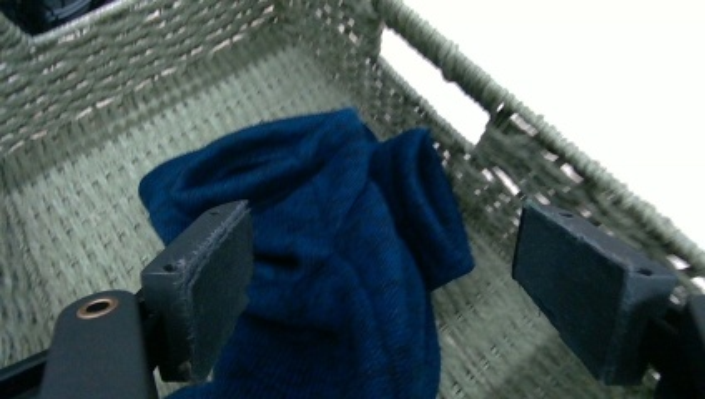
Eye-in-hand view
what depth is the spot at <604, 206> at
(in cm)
The spot at <604, 206> sits 13.7 centimeters from the camera.
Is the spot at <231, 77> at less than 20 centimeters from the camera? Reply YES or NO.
NO
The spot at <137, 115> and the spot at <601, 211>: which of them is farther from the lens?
In terms of distance to the camera, between the spot at <137, 115> and the spot at <601, 211> the larger belongs to the spot at <137, 115>.
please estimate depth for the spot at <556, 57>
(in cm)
The distance from the camera to the spot at <556, 57> comes out to 30.5 centimeters.
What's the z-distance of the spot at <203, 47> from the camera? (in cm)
The spot at <203, 47> appears at a camera distance of 30.2 centimeters.
